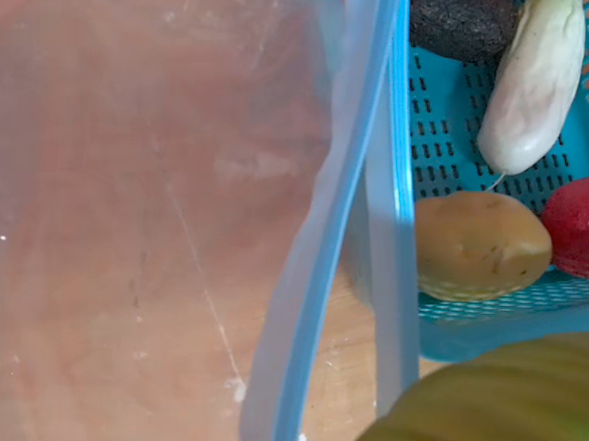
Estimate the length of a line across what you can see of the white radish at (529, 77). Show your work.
Actual size ~ 4.8 cm
Edges: (499, 67), (575, 92)
Apparent size = sqrt((575 - 499)**2 + (92 - 67)**2) = 80 px
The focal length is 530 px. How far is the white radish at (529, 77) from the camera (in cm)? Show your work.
Distance = focal length * actual size / apparent size = 530 * 4.8 / 80 = 31.8 cm
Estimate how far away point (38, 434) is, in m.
0.28
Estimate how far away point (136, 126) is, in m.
0.32
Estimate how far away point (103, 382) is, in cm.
29.1
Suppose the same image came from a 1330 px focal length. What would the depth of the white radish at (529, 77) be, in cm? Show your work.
Distance = focal length * actual size / apparent size = 1330 * 4.8 / 80 = 79.8 cm
